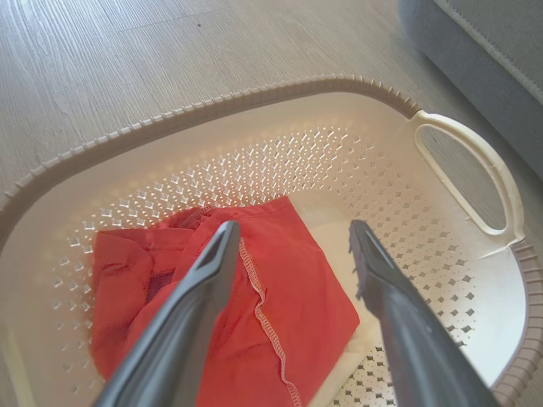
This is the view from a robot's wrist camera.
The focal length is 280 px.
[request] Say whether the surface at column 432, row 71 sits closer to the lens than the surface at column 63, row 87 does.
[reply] no
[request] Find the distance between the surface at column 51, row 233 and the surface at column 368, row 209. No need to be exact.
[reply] 258 millimetres
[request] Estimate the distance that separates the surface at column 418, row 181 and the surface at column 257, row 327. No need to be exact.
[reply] 177 millimetres
